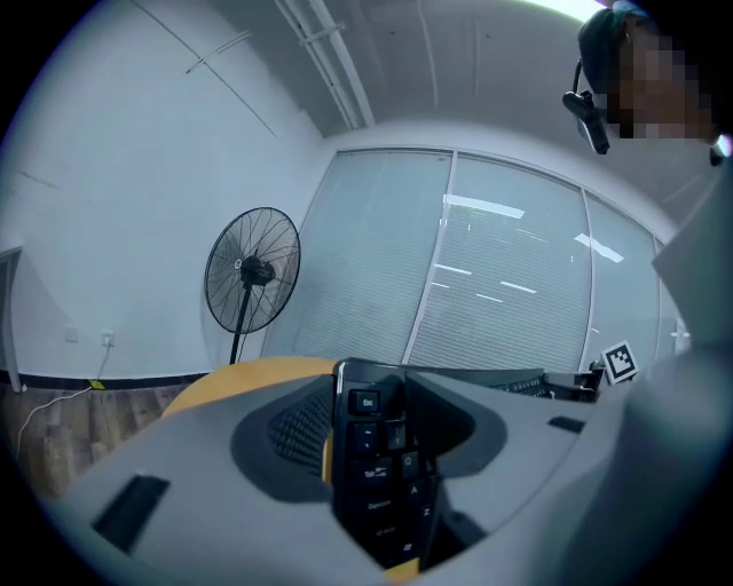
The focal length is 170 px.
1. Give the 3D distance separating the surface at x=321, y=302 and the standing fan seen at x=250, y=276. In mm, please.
482 millimetres
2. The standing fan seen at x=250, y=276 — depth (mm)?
909 millimetres
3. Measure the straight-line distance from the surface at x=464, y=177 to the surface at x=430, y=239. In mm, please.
559 millimetres
